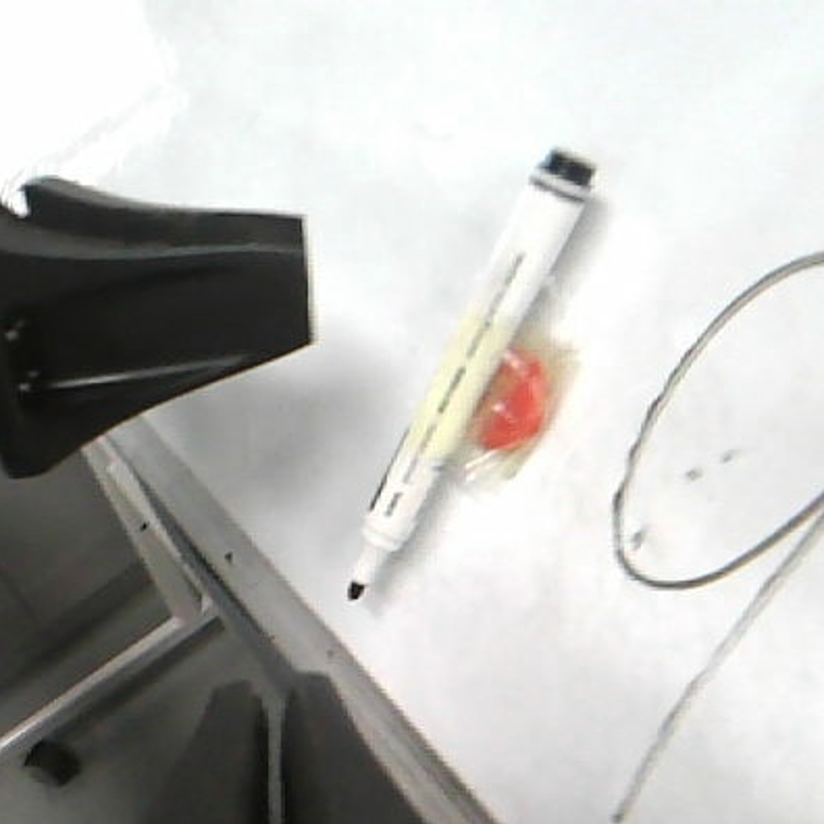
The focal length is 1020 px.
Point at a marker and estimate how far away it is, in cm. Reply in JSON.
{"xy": [552, 202], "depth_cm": 28.3}
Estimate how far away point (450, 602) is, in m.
0.312
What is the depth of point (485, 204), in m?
0.306
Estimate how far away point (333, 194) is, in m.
0.356
